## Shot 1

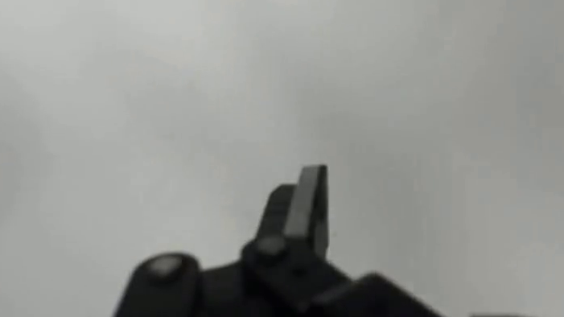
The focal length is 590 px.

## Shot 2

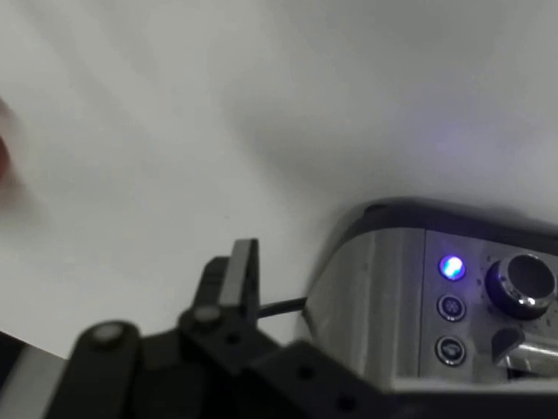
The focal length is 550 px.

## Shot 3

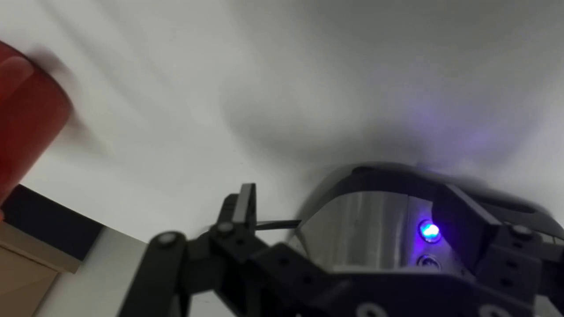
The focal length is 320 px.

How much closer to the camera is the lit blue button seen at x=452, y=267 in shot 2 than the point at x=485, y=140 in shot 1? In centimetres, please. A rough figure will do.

18 cm

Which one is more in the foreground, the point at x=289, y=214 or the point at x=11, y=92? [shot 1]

the point at x=289, y=214

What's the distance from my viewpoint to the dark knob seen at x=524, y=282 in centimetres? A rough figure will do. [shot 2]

~21 cm

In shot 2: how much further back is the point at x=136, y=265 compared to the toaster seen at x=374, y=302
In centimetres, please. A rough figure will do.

~13 cm

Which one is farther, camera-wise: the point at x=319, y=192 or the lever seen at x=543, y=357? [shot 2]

the point at x=319, y=192

